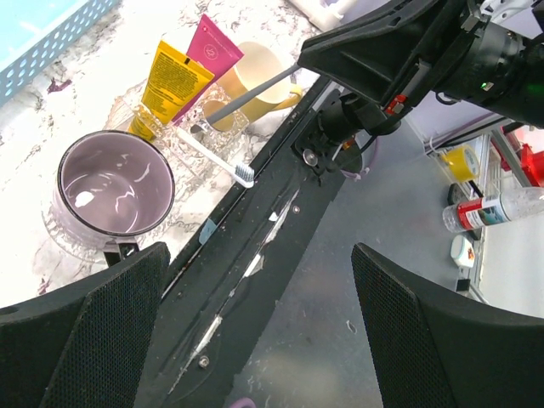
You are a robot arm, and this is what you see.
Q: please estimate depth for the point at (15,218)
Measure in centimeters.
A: It's 29.1 centimeters away.
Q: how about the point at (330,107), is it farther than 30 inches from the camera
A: No
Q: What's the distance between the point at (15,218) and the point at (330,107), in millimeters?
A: Roughly 455 millimeters.
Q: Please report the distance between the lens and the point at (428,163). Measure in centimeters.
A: I'd say 80.5 centimeters.
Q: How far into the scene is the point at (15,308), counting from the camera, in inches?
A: Approximately 3.1 inches.
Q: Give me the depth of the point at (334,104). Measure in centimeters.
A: About 54.9 centimeters from the camera.
